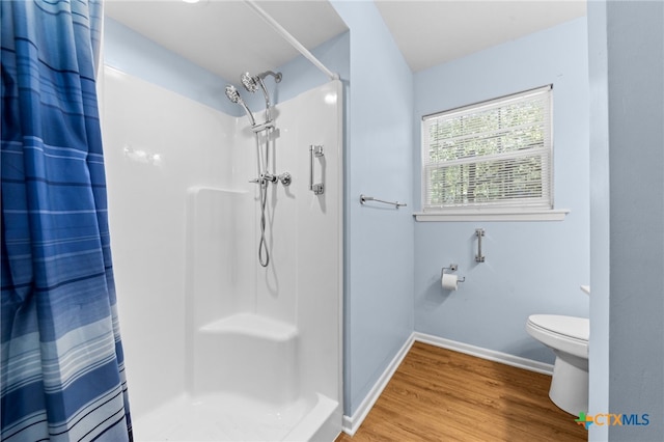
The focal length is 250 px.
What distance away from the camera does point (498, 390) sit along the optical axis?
5.05ft

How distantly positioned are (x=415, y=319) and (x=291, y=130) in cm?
187

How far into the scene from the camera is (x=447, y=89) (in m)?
2.12

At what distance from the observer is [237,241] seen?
1.74 metres

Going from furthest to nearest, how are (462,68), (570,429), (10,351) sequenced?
(462,68) > (570,429) > (10,351)

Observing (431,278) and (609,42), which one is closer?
(609,42)

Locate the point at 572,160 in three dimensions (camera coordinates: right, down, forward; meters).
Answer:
(1.62, -0.41, 1.70)

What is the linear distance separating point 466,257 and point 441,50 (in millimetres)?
1659

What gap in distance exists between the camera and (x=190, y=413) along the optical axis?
134cm

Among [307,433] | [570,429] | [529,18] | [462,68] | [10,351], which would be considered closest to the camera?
[10,351]

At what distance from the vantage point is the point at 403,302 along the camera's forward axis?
2.01m

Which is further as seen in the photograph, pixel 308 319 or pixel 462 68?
pixel 462 68

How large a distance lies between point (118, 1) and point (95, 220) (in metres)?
1.39

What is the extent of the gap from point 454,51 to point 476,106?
0.47m

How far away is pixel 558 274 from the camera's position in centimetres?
173

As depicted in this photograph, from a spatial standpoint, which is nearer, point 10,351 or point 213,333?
point 10,351

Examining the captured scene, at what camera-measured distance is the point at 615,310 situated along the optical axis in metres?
0.48

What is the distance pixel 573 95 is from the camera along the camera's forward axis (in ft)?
5.57

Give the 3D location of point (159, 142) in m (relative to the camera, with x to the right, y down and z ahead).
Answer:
(-0.97, -0.44, 1.41)

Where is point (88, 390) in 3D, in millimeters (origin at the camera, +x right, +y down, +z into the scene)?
(-478, 333, 495)

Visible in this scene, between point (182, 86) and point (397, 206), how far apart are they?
1.64m

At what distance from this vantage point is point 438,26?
5.79ft

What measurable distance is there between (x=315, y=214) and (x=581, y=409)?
68.0 inches
